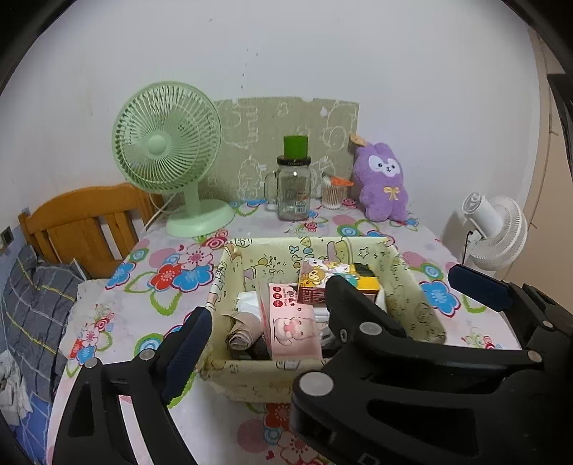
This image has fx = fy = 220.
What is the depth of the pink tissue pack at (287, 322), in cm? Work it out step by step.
Actual size ≈ 4.4 cm
Opposite edges: (264, 327), (314, 317)
Size in pixels = √((314 − 264)² + (327 − 317)²) = 51 px
Depth = focal length × actual size / size in pixels = 220 × 4.4 / 51 = 19.0 cm
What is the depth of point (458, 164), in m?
0.560
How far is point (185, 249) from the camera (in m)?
0.397
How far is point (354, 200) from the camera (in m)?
0.582
